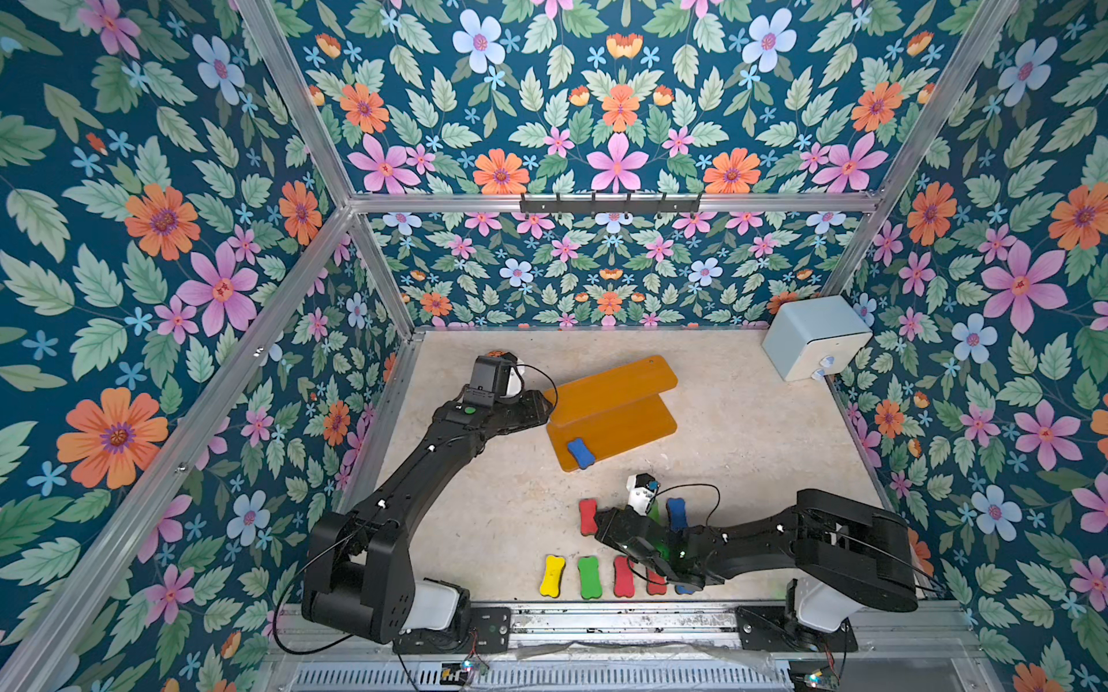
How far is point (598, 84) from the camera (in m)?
0.782
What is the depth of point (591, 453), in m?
0.955
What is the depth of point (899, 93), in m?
0.797
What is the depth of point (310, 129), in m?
0.820
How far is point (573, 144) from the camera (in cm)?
87.1
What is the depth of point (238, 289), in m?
0.697
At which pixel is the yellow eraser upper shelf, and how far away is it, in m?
(554, 566), 0.812 m
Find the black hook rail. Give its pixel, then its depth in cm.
(558, 206), 93.6 cm
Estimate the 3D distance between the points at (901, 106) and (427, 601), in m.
1.187
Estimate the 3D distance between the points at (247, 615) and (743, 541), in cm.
80.3
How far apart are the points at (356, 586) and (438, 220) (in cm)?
81.4
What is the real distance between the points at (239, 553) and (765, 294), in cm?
128.2
